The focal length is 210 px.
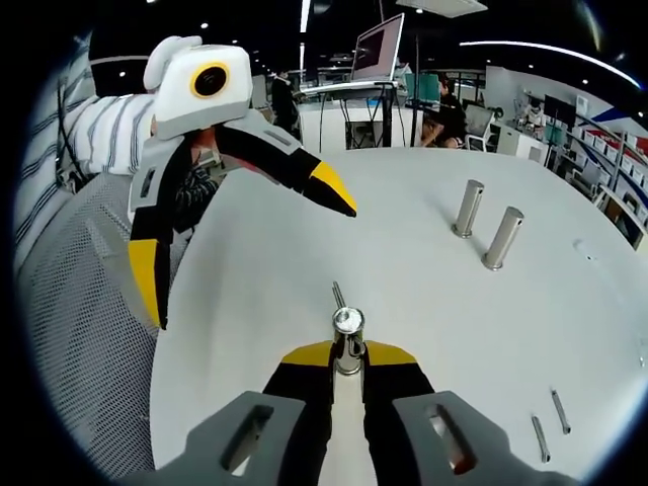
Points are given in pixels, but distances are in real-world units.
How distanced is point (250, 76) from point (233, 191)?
0.266 metres

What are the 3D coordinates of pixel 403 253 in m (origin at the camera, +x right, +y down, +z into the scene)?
(0.064, 0.006, 0.202)

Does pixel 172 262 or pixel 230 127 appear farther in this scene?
pixel 172 262

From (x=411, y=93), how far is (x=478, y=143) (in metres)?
0.950

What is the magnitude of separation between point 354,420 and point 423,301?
0.105 m

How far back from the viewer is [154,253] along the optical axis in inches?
3.20

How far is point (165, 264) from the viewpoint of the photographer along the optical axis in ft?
0.293

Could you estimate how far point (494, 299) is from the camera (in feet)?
0.494

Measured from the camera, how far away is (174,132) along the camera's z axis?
10.1 centimetres

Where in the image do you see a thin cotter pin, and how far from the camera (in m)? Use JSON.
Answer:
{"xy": [338, 297], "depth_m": 0.168}

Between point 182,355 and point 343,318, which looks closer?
point 343,318

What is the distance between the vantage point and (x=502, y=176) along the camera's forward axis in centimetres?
37.8

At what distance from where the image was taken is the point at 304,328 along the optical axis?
0.148 m

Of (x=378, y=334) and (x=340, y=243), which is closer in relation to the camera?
(x=378, y=334)

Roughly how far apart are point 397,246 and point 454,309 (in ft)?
0.282

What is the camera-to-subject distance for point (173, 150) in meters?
0.104

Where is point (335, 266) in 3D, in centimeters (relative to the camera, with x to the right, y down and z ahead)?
(-0.2, 1.8, 19.4)

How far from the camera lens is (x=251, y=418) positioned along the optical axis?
44mm
